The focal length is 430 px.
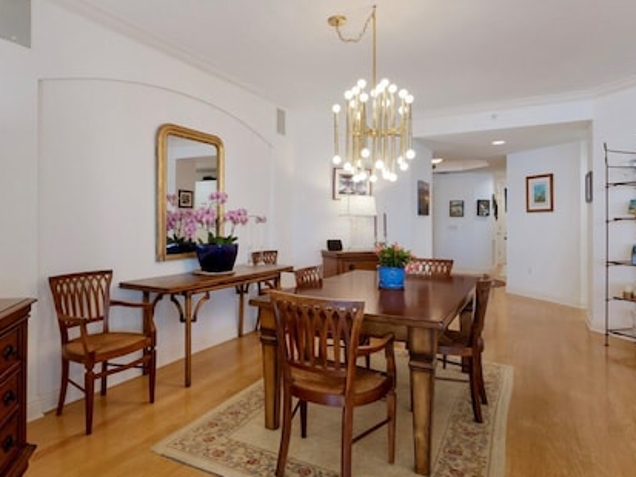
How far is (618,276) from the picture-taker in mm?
5150

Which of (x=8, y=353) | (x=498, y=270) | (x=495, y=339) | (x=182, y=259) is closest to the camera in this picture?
(x=8, y=353)

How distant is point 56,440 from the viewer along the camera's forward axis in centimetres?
233

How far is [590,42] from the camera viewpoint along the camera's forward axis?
385cm

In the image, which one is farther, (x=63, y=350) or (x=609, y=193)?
(x=609, y=193)

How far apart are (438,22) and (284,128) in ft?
8.47

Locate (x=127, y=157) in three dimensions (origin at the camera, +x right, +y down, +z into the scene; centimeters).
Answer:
(-153, -64, 324)

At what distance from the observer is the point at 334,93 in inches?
199

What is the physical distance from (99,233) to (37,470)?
158 centimetres

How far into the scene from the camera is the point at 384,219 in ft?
20.8

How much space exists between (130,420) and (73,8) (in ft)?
9.16

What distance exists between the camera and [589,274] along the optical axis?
5932 mm

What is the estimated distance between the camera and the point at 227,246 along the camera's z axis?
3789 millimetres

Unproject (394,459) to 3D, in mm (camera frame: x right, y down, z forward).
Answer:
(382, 1157, 2369)

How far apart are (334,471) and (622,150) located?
469cm

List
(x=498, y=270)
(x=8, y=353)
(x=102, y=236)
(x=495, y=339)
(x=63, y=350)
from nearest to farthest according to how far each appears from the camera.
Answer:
(x=8, y=353)
(x=63, y=350)
(x=102, y=236)
(x=495, y=339)
(x=498, y=270)

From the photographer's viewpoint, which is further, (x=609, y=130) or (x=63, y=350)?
(x=609, y=130)

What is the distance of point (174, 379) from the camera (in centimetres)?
336

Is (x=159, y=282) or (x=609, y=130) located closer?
(x=159, y=282)

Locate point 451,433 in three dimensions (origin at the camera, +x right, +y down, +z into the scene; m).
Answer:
(0.77, 1.16, 2.73)

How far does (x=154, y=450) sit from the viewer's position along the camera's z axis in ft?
7.58

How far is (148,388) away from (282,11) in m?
2.90

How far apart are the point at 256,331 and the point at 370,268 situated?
1.65m
